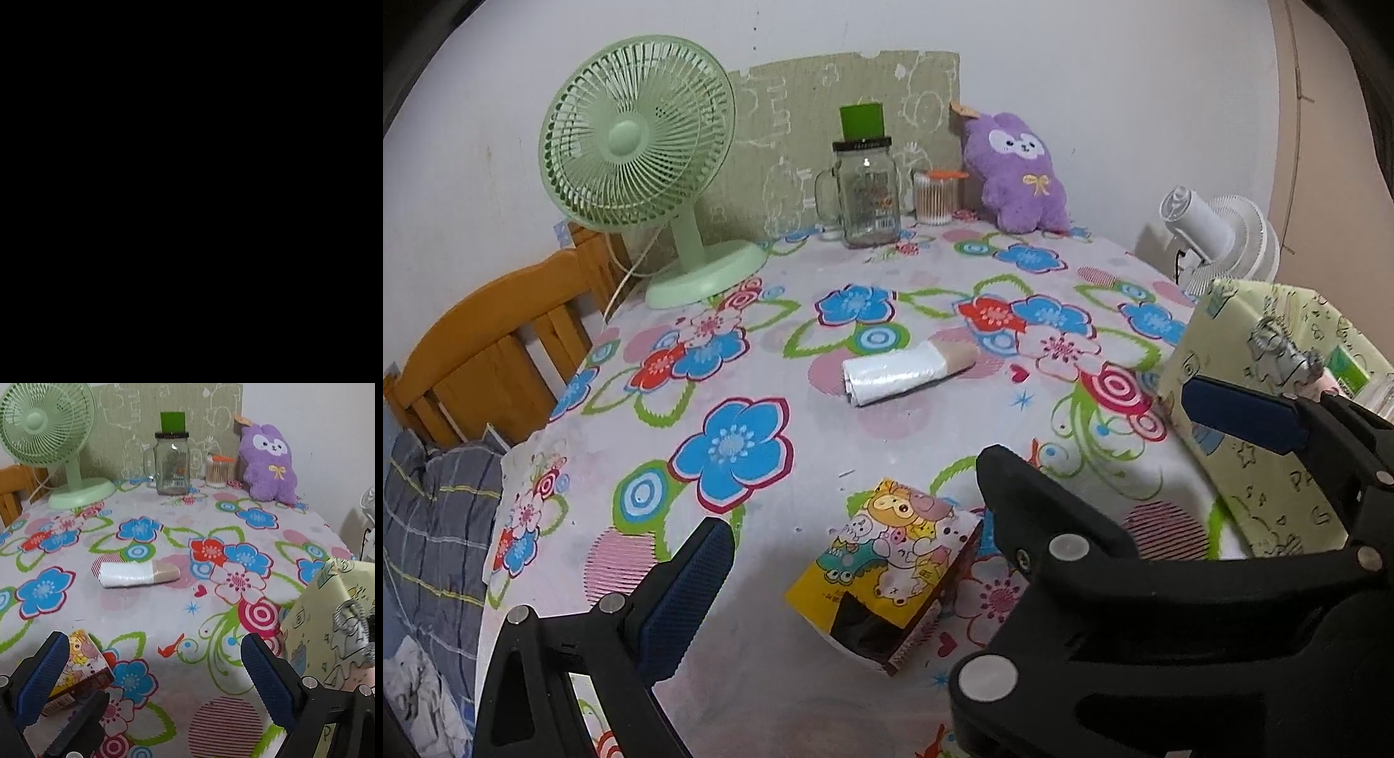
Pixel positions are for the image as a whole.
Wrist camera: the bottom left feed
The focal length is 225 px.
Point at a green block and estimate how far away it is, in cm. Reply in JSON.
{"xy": [173, 421], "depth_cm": 37.8}
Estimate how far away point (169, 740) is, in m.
0.132
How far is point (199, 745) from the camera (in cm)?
12.7
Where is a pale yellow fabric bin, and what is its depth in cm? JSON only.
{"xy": [335, 614], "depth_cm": 10.1}
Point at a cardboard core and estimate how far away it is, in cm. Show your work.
Position in the image: (166, 570)
Opposite edges: (152, 572), (179, 569)
Span in pixels = sqrt((179 - 152)^2 + (572 - 569)^2) = 27 px
True span ≈ 3.1 cm
Distance = focal length * true span / span in pixels = 225 * 3.1 / 27 = 25.8 cm
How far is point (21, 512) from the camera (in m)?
0.659
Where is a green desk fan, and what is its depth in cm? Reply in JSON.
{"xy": [47, 432], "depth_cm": 31.6}
